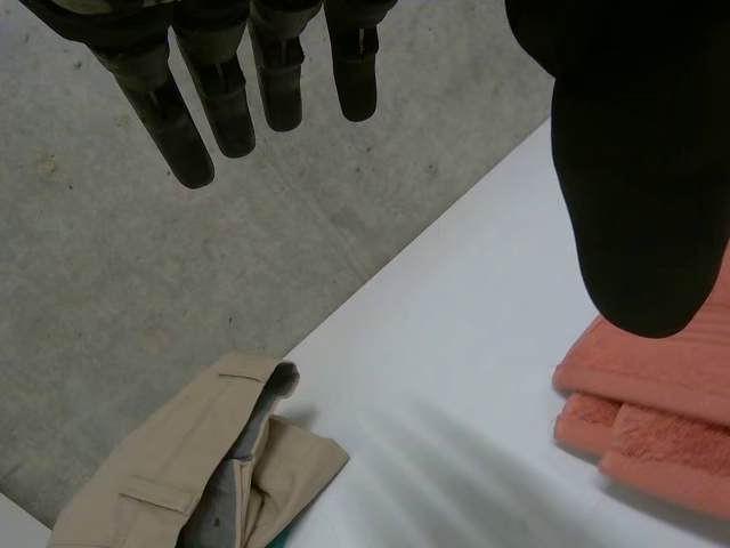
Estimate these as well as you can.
Q1. How far off is the table @ (456, 378) from whoever took this picture (centimetres)? Tell me briefly.
A1. Somewhere near 37.2 cm.

Q2. What is the depth separation between the surface at (682, 433) and the surface at (475, 435), the farther of the two (centimetres)? Tell me briefly.
A2. Looks like 8.5 cm.

Q3. Camera-to-surface at (215, 525) range (centimetres)? Tell me briefly.
A3. About 31.8 cm from the camera.

Q4. Say how far the table @ (456, 378) is from the surface at (14, 292). I need it in centimetres. Tell me briefly.
A4. Straight line: 57.2 cm.

